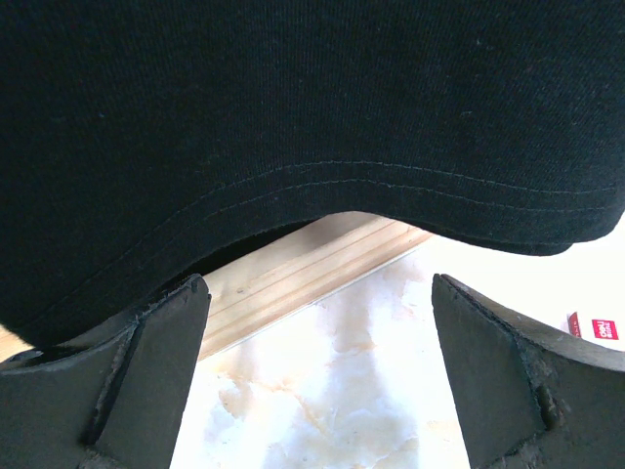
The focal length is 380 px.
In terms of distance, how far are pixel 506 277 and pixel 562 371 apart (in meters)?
0.171

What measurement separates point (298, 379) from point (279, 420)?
2.2cm

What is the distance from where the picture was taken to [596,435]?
0.203ft

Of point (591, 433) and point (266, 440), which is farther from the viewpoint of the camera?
point (266, 440)

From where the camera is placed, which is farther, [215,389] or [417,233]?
[417,233]

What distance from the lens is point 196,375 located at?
0.701ft

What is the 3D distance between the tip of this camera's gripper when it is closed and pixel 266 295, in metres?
0.057

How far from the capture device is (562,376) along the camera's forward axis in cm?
6.8

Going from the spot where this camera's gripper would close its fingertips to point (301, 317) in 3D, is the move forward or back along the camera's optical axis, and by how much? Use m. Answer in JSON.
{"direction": "forward", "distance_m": 0.077}

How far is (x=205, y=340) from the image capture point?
0.669 feet

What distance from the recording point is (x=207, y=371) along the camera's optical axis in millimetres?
215

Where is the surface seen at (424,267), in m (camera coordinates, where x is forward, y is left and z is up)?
(0.235, -0.066, -0.020)

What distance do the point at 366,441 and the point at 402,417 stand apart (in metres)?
0.021

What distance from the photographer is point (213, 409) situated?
0.202 m

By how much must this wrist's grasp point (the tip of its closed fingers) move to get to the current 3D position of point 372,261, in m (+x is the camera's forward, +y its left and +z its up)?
(0.080, -0.032, 0.003)

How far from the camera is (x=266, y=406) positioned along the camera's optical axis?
0.200 meters

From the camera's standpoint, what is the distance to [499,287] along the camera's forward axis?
8.72 inches

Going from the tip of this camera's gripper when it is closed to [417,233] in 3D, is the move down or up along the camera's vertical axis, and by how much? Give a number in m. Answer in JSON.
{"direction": "up", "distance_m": 0.020}

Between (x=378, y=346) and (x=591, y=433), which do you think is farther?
(x=378, y=346)

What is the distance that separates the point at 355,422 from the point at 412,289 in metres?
0.081

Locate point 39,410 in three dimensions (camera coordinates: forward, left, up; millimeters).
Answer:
(61, 45, -29)

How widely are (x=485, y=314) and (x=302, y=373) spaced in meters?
0.131

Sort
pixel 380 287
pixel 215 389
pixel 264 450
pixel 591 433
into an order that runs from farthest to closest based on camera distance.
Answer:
pixel 380 287 > pixel 215 389 > pixel 264 450 > pixel 591 433

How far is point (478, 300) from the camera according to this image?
0.111 meters

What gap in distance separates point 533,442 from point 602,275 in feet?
0.608

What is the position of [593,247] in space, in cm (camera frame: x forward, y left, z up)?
(22.8, -16.7, -0.8)

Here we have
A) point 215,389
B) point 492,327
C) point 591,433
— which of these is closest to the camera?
point 591,433
